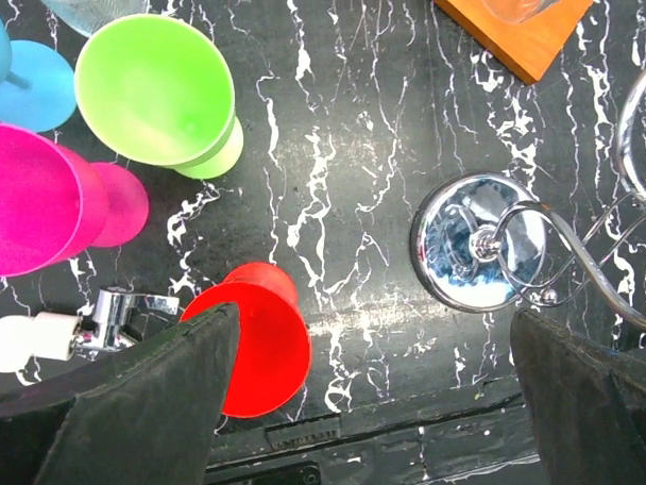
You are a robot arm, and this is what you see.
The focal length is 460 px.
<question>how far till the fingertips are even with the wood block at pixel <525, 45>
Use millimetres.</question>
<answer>Still 375mm.</answer>
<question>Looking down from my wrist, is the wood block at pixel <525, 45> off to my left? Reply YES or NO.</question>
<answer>NO</answer>
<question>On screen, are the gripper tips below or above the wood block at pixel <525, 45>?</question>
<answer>In the photo, the gripper tips are below the wood block at pixel <525, 45>.</answer>
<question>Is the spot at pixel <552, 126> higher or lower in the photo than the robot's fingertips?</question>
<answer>The spot at pixel <552, 126> is higher in the photo.</answer>
